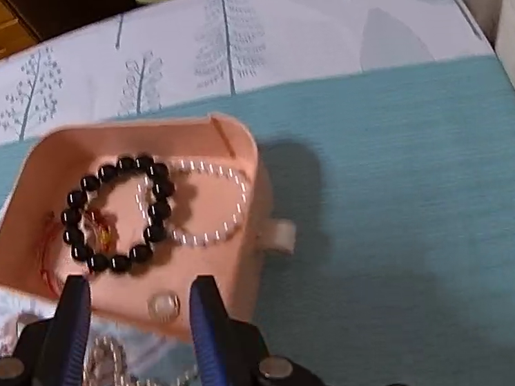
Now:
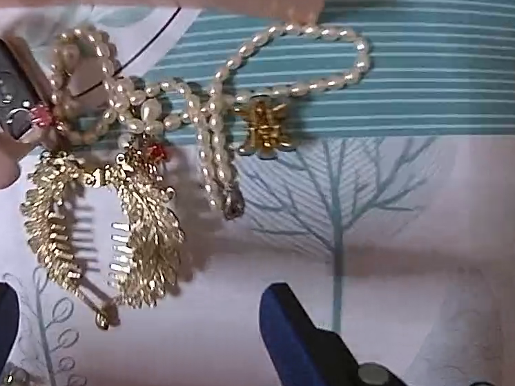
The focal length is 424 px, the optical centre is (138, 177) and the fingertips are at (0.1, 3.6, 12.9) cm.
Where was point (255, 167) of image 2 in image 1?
out of view
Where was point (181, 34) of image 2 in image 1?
[163, 354]
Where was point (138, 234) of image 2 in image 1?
out of view
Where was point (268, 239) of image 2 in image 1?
out of view
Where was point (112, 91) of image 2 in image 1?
[118, 381]
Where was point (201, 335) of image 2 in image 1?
out of view
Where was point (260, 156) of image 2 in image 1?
out of view
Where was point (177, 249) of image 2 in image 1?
out of view
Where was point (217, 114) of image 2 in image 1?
out of view
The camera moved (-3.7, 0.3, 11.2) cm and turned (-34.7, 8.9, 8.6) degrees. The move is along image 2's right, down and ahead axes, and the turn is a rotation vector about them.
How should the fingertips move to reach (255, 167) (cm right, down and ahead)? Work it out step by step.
In image 1: out of view, so can't triangulate
Depth by eye ≈ 14.9 cm
Right of the camera = (x - centre x) * depth / focal length = (255 - 138) * 14.9 / 424 = 4.1 cm
Down from the camera = (y - centre y) * depth / focal length = (167 - 177) * 14.9 / 424 = -0.4 cm
From the fingertips = (right, down, depth) - fingertips = (4.1, -0.4, 14.9) - (0.1, 3.6, 12.9) = (4.0, -4.0, 2.0) cm
Between the fingers? no
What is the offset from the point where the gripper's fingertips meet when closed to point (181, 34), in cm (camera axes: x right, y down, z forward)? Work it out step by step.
In image 1: (163, 354)
Lens distortion: large, but it mostly cancels out here
With the camera's turn undone = (163, 354) rotated by (34.7, -8.9, -8.6) degrees = (101, 87)
Parallax in x = 101 - 181 = -80 px
Pixels from centre = 101 - 138 = -37 px
Depth = (focal length * move right - pixels from centre * move ahead) / parallax = (424 * (-3.7) - (-37) * 11.2) / (-80) = (-1568.8 - (-414.4)) / (-80) = -1154.4 / (-80) = 14.4 cm
Right of the camera ≈ 1.5 cm
Down from the camera ≈ -5.1 cm
From the fingertips = (right, down, depth) - fingertips = (1.5, -5.1, 14.4) - (0.1, 3.6, 12.9) = (1.4, -8.7, 1.5) cm
Between the fingers? no
